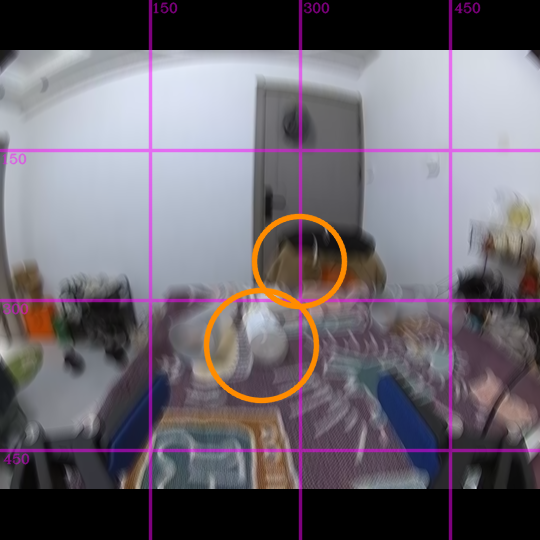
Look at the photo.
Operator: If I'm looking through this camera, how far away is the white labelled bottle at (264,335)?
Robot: 0.39 m
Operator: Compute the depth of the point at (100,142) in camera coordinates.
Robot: 1.49 m
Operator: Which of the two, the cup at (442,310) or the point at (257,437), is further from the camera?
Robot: the cup at (442,310)
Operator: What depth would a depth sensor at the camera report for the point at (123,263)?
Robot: 1.76 m
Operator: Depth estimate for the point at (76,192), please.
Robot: 1.54 m
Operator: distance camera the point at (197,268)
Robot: 1.87 m
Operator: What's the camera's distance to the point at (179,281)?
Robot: 1.87 m
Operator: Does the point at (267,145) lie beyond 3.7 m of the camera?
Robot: no
